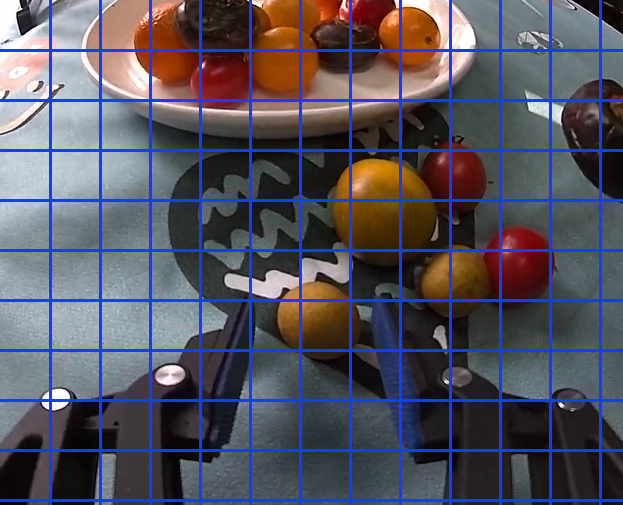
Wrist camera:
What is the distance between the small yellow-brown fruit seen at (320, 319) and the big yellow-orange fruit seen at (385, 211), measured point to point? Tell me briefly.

Best guess: 1.7 inches.

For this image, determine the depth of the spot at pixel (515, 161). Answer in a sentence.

It's roughly 7.4 inches from the lens.

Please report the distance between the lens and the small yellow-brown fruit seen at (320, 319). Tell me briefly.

4.7 inches or so.

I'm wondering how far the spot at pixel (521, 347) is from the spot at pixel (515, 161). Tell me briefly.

4.1 inches or so.

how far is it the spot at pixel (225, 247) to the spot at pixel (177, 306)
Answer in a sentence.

The distance is about 1.3 inches.

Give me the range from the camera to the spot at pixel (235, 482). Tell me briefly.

About 4.3 inches.

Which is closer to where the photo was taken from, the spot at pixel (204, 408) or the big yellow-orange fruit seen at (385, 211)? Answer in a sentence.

It looks like the spot at pixel (204, 408) is nearer.

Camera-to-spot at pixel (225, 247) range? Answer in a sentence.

I'd say 6.1 inches.

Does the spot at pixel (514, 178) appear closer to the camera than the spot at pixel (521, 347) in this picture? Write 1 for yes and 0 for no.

0

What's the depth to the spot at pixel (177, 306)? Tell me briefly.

About 5.5 inches.

